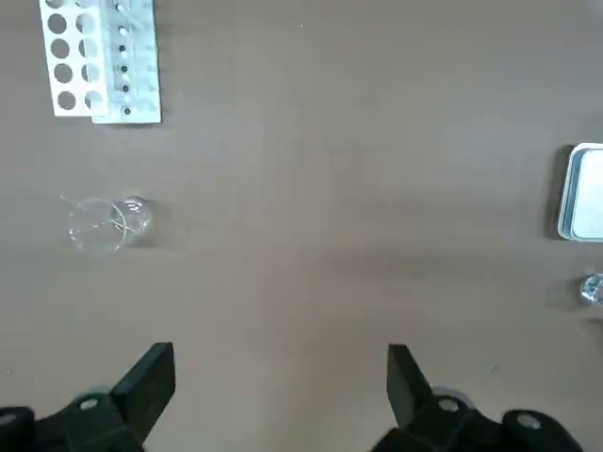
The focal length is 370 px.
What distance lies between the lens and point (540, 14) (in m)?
0.53

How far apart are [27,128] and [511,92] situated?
29.06 inches

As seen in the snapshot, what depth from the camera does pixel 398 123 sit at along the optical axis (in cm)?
55.7

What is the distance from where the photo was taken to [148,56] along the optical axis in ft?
1.74

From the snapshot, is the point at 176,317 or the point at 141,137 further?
the point at 176,317

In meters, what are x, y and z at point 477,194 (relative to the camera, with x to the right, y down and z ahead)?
(0.277, -0.058, 0.578)

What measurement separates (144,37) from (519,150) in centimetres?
59.0

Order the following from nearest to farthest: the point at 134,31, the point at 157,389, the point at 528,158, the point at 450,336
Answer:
the point at 157,389 < the point at 134,31 < the point at 528,158 < the point at 450,336

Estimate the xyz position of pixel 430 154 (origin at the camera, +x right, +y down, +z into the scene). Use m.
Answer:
(0.197, -0.119, 0.566)

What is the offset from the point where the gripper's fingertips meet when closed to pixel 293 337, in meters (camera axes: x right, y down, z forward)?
(-0.008, 0.129, 0.461)

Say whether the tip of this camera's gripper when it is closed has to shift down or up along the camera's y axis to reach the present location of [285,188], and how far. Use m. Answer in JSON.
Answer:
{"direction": "up", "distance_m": 0.117}

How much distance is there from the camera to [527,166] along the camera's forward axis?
571 mm

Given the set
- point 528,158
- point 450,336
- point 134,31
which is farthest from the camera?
point 450,336

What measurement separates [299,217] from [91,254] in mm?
341

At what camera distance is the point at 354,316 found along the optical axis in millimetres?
612

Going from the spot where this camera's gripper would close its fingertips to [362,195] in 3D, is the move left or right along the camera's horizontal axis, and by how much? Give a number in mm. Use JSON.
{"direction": "right", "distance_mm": 101}

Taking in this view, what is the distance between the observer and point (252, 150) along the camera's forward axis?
1.844 feet

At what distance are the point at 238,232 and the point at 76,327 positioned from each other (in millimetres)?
322

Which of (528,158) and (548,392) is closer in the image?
(528,158)

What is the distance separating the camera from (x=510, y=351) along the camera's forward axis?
2.054 ft

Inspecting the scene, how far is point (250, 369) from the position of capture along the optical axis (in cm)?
62.7

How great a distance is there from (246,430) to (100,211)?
45.2 centimetres

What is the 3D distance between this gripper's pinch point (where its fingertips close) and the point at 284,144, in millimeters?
445

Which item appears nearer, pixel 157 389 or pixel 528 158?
pixel 157 389

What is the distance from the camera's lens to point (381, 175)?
0.57 m

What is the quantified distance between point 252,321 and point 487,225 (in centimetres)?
41.6

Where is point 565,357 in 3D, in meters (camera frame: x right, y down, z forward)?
(0.456, 0.219, 0.629)
